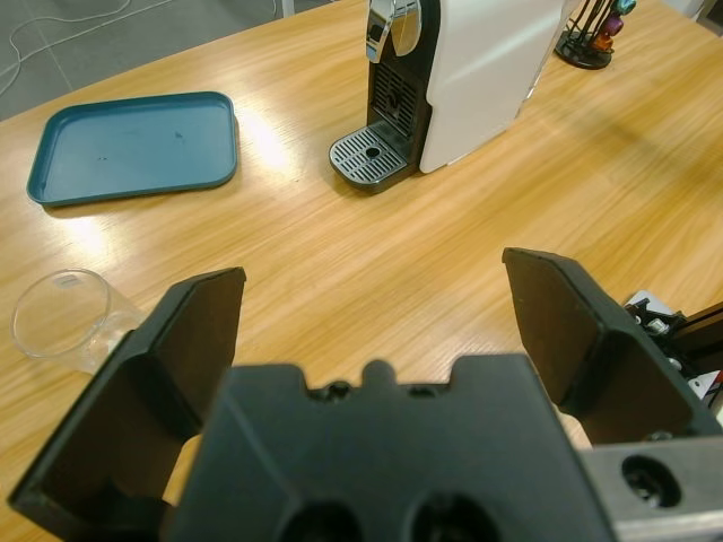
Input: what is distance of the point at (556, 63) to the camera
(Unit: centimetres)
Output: 57.4
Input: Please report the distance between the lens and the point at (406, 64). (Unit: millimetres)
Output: 326
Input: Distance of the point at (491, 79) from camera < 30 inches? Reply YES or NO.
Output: YES
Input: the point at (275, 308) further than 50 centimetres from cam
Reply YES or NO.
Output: NO
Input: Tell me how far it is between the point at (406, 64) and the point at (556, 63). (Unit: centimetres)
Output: 41.8
